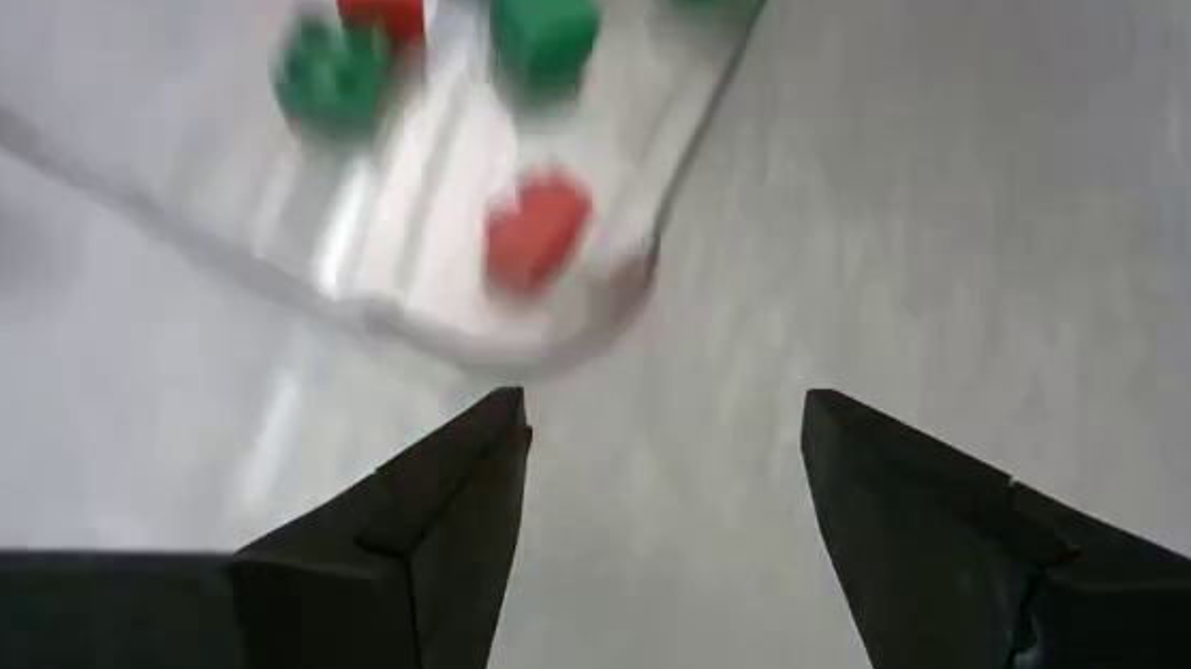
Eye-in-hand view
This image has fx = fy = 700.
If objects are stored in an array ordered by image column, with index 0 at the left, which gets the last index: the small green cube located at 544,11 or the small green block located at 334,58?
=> the small green cube
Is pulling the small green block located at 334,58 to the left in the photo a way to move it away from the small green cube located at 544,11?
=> yes
